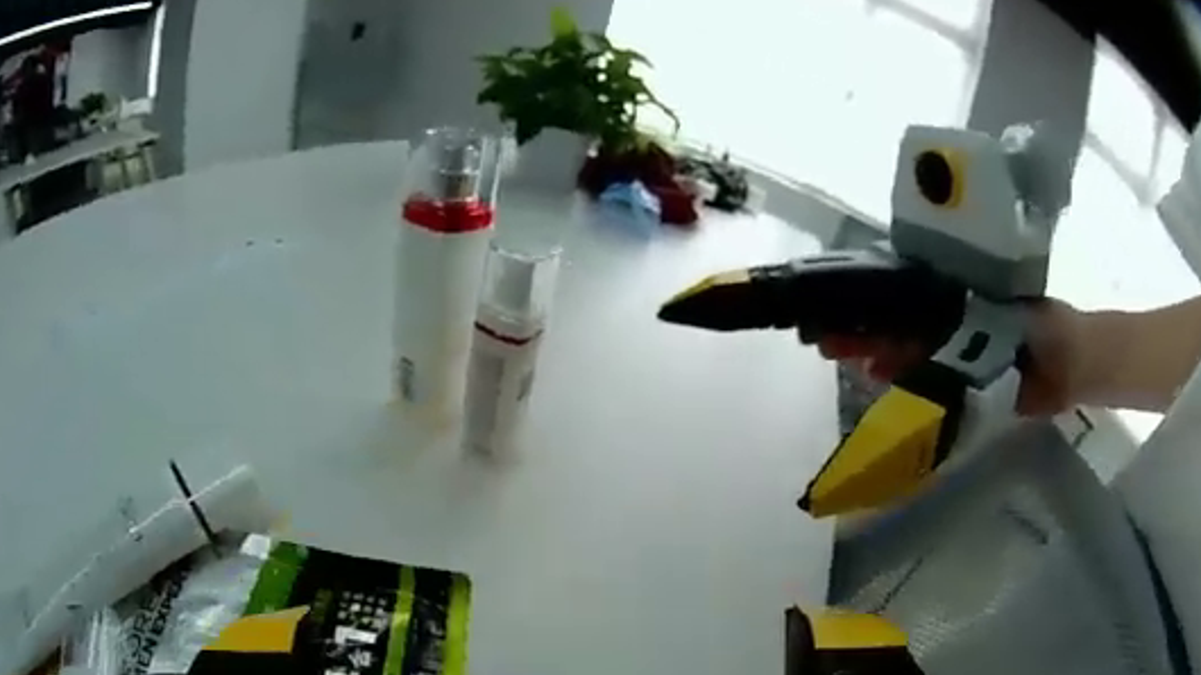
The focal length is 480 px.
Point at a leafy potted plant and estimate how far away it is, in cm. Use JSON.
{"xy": [574, 91], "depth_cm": 70.6}
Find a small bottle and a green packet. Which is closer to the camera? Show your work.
Small bottle: pixel (520, 282), depth ~ 20.4 cm
Green packet: pixel (393, 621), depth ~ 17.7 cm
Compare the depths: 17.7 < 20.4
Closer to the camera: green packet
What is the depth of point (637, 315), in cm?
46.5
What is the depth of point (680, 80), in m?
1.726
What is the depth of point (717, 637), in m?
0.202
